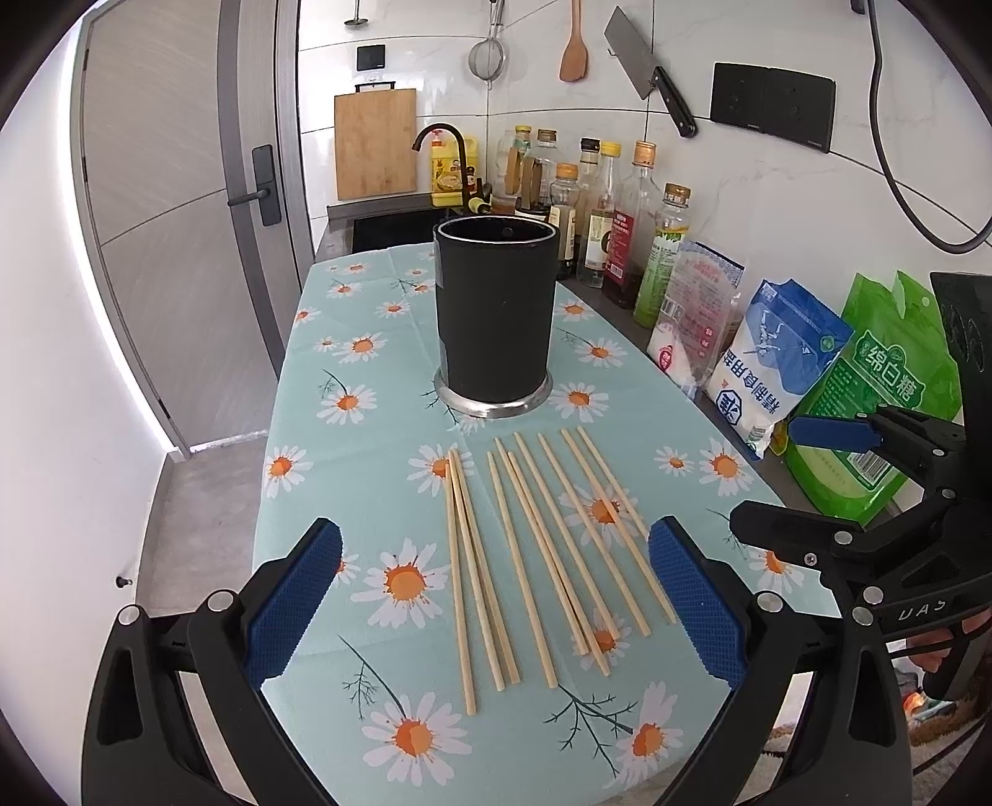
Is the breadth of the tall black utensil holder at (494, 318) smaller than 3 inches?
No.
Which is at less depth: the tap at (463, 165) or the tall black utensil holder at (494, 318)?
The tall black utensil holder.
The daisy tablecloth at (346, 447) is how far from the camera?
Around 12.8 inches.
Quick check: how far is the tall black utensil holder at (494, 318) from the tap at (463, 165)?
Around 36.0 inches.
